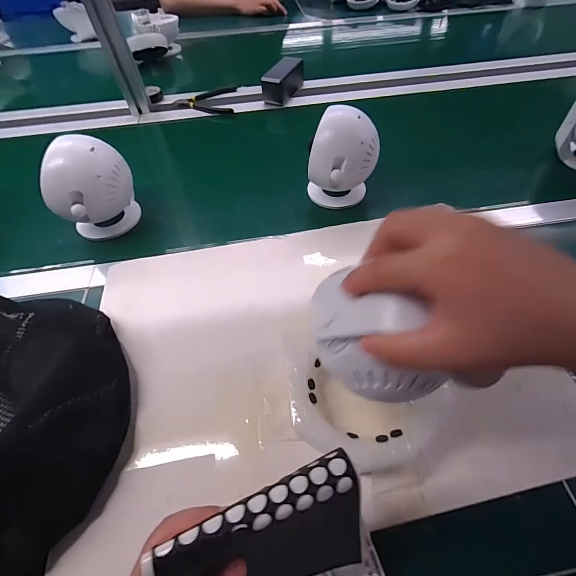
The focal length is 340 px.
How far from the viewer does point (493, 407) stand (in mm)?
323

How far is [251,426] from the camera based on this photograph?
332 mm

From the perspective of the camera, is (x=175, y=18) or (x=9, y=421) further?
(x=175, y=18)

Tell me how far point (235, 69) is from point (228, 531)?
1897 mm

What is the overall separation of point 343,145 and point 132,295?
33.3 cm

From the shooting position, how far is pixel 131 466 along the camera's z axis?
0.317 metres

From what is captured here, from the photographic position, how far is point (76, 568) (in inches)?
11.13

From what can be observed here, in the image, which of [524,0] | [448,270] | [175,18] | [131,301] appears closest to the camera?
[448,270]

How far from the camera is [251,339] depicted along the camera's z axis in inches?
15.12

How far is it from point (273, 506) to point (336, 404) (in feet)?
0.600

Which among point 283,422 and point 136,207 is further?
point 136,207

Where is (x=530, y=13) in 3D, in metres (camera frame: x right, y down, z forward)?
(0.862, -0.979, 1.109)

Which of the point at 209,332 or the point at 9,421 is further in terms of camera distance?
the point at 209,332

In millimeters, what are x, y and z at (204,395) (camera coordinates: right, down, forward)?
(-85, 109, 355)

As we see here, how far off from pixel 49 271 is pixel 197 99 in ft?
1.657

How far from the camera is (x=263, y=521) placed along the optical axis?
19.0cm

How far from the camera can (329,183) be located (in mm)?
466

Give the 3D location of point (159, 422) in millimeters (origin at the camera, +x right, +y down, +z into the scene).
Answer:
(-124, 131, 339)

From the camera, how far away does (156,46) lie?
902 millimetres

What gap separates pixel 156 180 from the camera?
855mm

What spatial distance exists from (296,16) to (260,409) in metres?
1.568

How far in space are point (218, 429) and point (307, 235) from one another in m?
0.271

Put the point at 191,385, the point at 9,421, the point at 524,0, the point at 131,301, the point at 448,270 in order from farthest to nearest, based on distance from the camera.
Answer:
the point at 524,0 > the point at 131,301 > the point at 191,385 > the point at 9,421 > the point at 448,270
